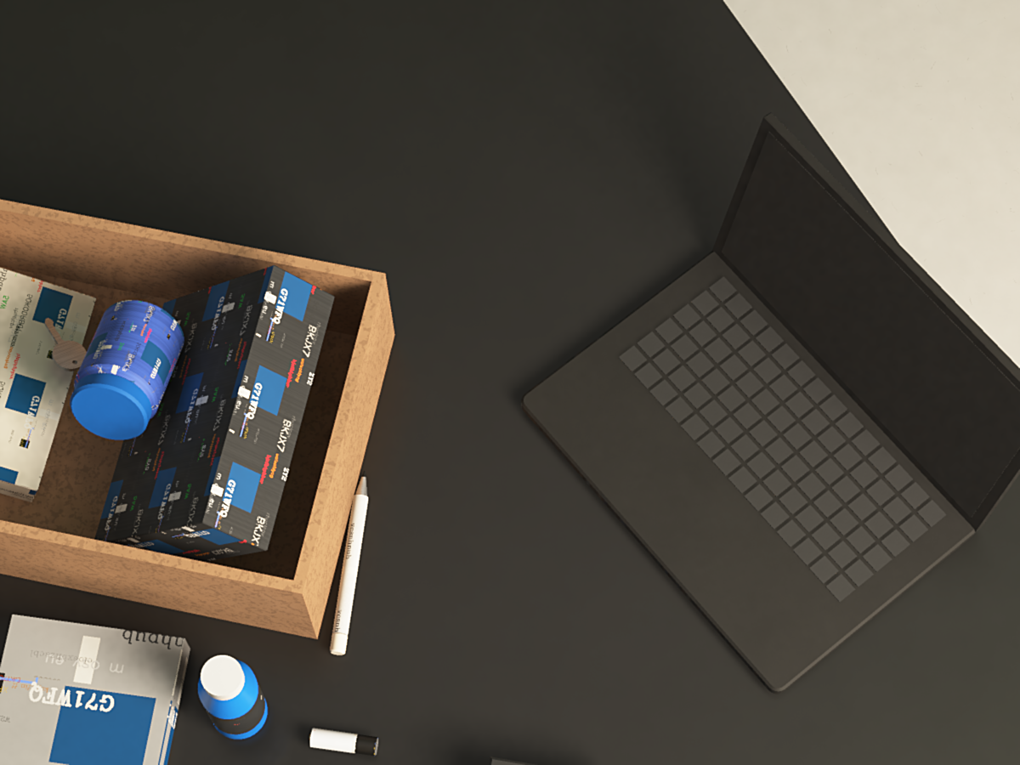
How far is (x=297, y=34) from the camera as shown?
6.745ft

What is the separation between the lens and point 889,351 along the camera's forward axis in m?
1.83

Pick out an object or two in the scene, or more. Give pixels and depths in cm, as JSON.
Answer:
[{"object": "box", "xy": [222, 422], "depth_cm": 176.4}, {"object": "jar", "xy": [126, 370], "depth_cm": 178.3}]

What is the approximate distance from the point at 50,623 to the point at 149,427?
16.6 cm

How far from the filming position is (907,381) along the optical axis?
183.2 cm

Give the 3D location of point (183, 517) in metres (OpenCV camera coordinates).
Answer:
(-0.237, 0.098, 1.751)

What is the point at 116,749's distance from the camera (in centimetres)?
179.7

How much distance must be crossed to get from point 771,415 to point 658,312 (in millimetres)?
125

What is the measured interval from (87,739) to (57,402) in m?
0.27

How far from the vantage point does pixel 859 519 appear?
6.146ft

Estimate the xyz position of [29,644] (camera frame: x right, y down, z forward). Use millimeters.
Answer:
(-364, 199, 1828)

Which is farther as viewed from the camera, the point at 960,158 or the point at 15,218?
the point at 960,158

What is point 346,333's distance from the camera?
1948 millimetres

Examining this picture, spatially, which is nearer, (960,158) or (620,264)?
(620,264)

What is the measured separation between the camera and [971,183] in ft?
9.53

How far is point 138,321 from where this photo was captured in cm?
181.5

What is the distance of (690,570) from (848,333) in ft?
0.72

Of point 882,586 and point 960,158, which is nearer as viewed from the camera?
point 882,586
